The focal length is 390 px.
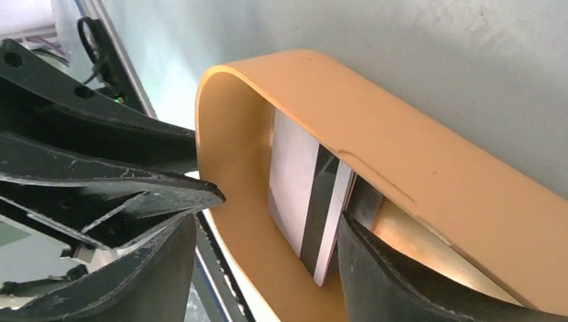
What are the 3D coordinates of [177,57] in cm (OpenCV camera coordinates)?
(-7.5, -7.2, 27.6)

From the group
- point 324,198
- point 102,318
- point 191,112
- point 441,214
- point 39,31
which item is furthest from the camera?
point 39,31

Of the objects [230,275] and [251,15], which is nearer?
[251,15]

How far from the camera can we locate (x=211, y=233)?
346 millimetres

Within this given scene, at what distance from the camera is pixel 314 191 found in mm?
163

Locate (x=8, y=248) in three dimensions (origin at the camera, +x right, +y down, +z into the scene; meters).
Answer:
(-1.334, 0.423, 1.820)

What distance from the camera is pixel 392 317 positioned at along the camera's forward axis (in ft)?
0.278

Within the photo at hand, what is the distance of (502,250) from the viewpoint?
83 mm

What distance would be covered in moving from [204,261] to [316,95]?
30.9 cm

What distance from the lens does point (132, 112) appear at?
195 millimetres

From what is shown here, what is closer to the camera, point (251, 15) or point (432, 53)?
point (432, 53)

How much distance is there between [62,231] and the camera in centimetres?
20.0

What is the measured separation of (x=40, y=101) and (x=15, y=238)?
2.069m

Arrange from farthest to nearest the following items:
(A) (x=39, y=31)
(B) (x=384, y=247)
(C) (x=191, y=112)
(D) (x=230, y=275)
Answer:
(A) (x=39, y=31), (D) (x=230, y=275), (C) (x=191, y=112), (B) (x=384, y=247)

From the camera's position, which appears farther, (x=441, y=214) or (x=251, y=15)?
(x=251, y=15)

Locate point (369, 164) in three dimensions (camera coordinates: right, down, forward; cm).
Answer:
(2.1, 0.1, 9.8)

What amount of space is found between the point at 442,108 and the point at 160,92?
0.263 m

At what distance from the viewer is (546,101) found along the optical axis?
0.318 feet

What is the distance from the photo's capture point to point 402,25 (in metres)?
0.122

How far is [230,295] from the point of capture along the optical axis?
35.8cm

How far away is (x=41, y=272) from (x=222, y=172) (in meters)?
2.069

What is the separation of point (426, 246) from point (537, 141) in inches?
2.03

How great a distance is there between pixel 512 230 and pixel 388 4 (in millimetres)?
76
